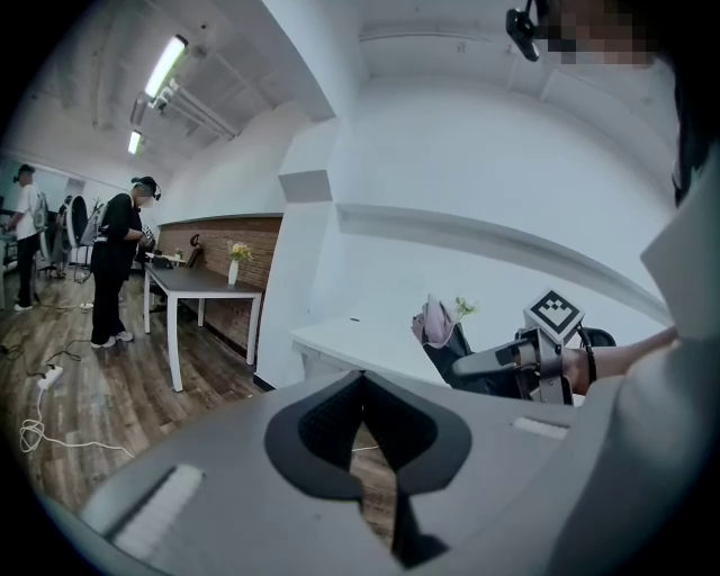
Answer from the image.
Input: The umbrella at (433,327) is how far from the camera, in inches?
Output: about 8.6 in
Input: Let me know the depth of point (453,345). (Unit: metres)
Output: about 0.205 m
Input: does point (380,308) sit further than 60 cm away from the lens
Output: yes
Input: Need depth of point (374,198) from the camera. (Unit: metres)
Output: about 0.983 m
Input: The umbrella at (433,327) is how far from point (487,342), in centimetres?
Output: about 98.7 cm
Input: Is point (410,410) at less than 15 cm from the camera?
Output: yes
